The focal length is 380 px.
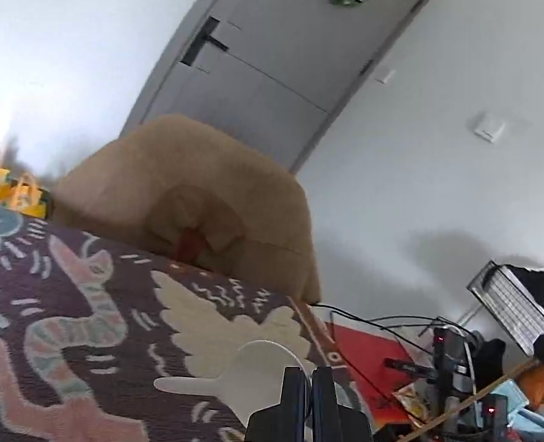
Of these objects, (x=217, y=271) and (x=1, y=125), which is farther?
(x=1, y=125)

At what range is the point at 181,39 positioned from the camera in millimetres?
1444

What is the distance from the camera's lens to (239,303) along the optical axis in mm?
588

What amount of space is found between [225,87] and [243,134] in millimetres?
255

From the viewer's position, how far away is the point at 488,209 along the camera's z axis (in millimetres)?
988

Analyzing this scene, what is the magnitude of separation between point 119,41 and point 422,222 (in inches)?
54.81

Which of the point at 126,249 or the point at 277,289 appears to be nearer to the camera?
the point at 126,249

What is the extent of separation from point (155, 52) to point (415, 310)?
142.5cm

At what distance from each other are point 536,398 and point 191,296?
2.463 feet

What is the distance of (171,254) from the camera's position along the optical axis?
72.9 centimetres

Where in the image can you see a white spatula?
[242,373]

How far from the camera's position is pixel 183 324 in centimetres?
47.5

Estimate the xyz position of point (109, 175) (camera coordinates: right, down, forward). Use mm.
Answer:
(-296, -90, 644)

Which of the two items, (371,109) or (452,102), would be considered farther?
(371,109)

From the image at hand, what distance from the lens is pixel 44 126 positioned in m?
1.448

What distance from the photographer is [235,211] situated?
0.766 metres

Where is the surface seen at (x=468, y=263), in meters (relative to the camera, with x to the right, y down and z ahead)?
(0.568, 0.108, 0.983)

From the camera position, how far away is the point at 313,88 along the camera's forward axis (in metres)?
1.738
